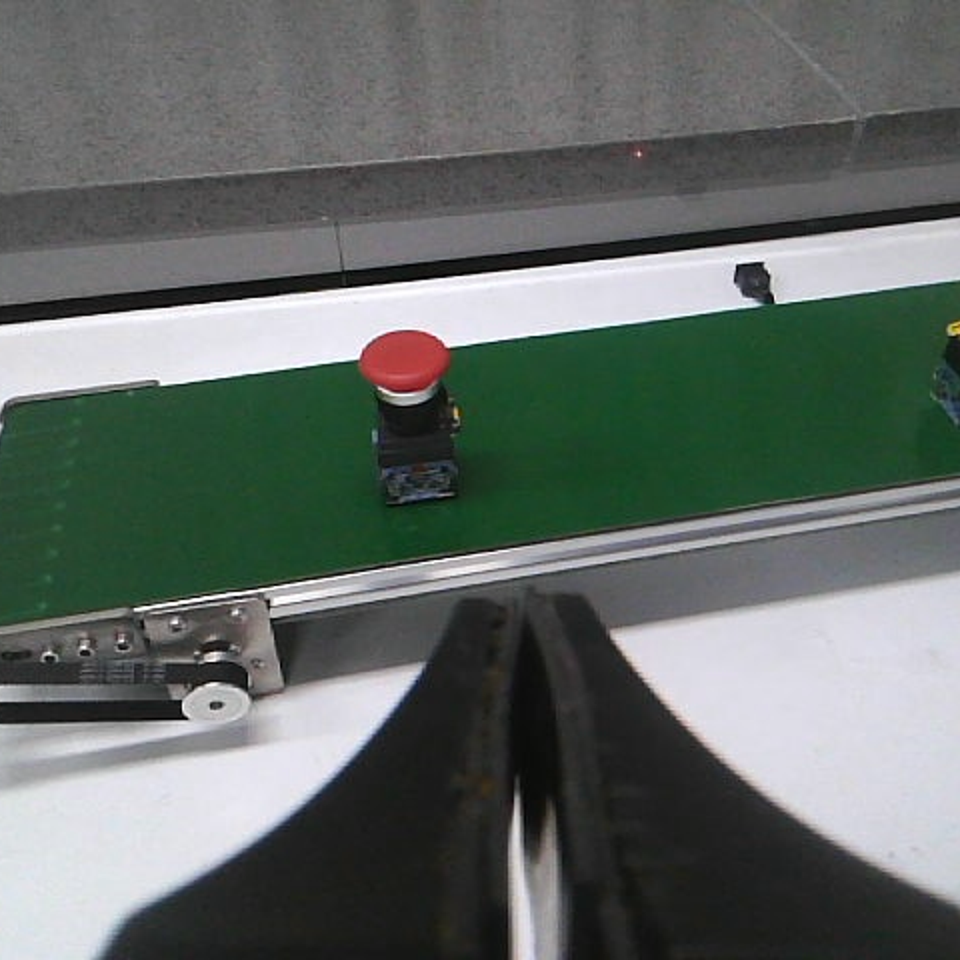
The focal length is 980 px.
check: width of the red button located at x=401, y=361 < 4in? yes
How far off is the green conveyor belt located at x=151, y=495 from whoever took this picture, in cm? Approximately 45.5cm.
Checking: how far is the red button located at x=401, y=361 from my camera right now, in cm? It's about 41.1cm away.
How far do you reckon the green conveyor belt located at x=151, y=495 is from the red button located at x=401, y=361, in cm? It's about 14.1cm.
